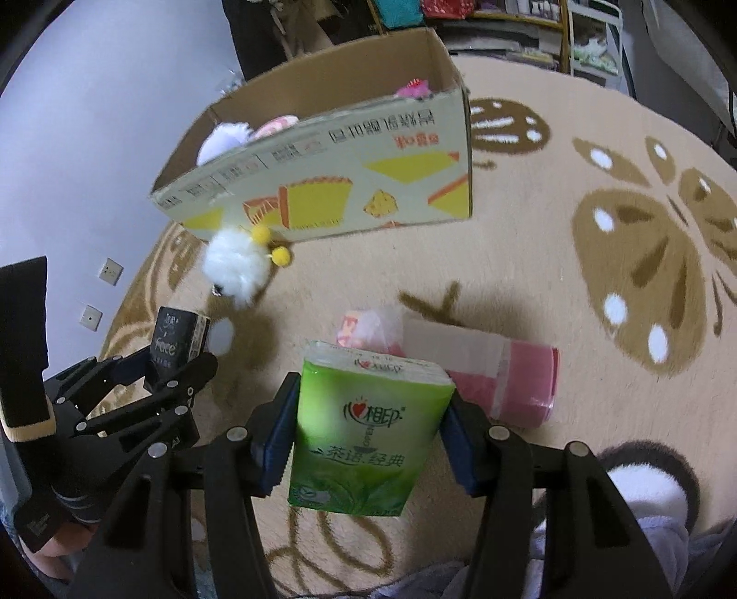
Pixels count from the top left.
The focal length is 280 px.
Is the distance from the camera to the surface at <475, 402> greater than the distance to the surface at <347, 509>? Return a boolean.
true
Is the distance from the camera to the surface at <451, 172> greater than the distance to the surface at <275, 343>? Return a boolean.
false
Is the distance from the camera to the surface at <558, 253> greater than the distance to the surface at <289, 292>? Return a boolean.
false
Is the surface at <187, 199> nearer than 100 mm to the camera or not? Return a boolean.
false
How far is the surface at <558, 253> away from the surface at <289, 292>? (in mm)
roughly 207 mm
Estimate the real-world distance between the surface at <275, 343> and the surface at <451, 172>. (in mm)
roughly 173 mm
